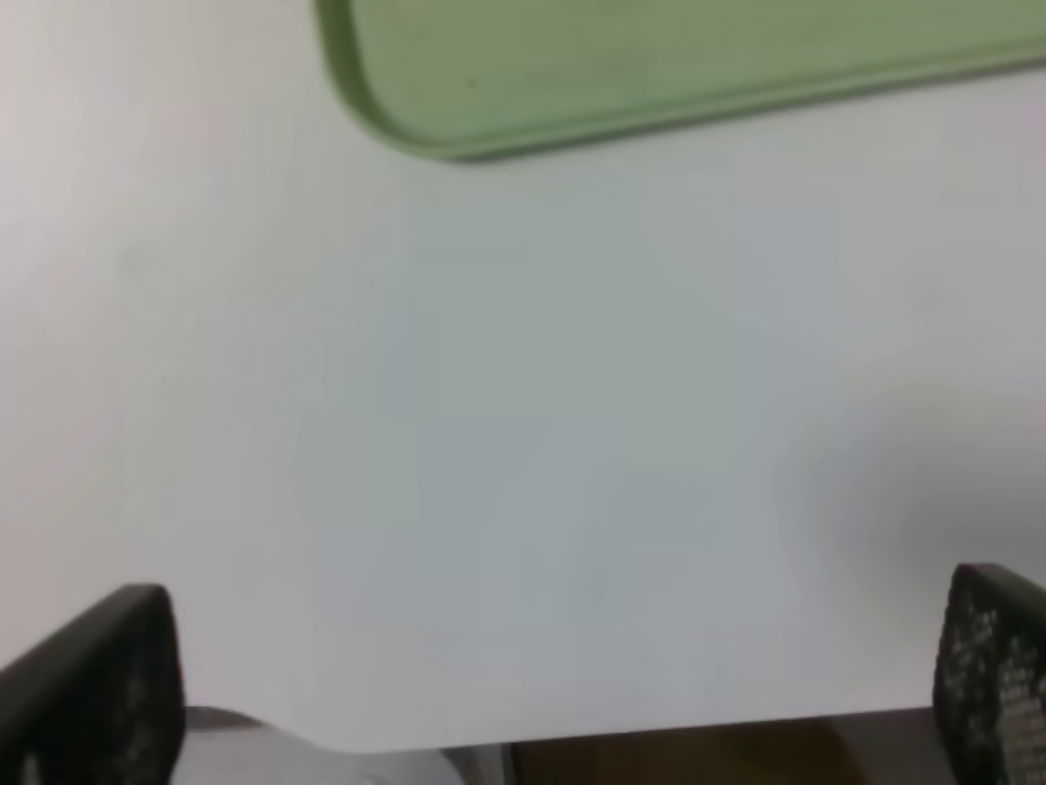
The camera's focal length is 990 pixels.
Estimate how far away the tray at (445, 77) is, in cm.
29.6
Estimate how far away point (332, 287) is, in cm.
32.2
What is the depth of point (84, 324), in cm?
33.0
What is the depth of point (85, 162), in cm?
31.8
